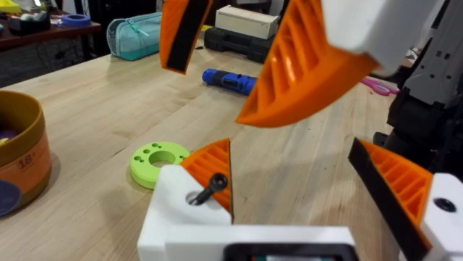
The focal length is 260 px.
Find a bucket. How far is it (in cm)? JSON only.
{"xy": [21, 156], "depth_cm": 25.8}
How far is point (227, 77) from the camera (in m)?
0.599
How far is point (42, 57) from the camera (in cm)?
238.1
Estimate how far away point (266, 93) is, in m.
0.113
